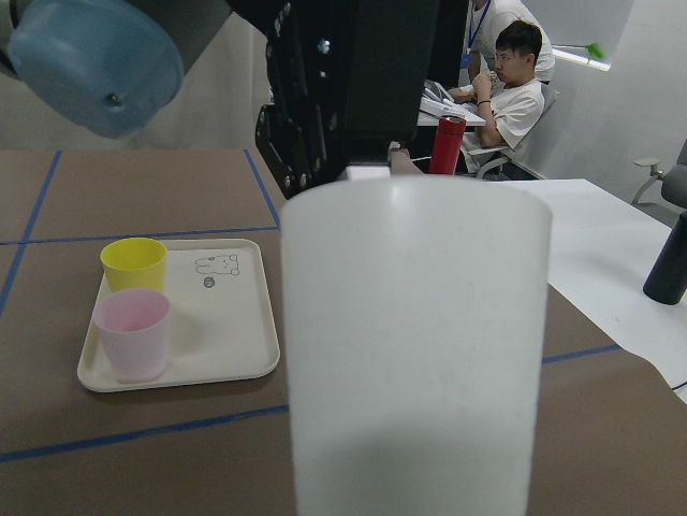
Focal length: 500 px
**Question:** At what distance from the camera does the point at (629, 429) appear?
**Answer:** 568 millimetres

**Question:** Say which is nearer to the lens: the point at (6, 264) or the point at (49, 495).
**Answer:** the point at (49, 495)

**Question:** Tell me how far into the scene the point at (28, 254) sits, measured from the camera.
**Answer:** 735 millimetres

**Question:** 400 millimetres: is the point at (18, 47) farther than that from the camera? (Y/N)
**Answer:** N

**Question:** I'd like the distance from the camera to the point at (204, 43).
**Answer:** 292 millimetres

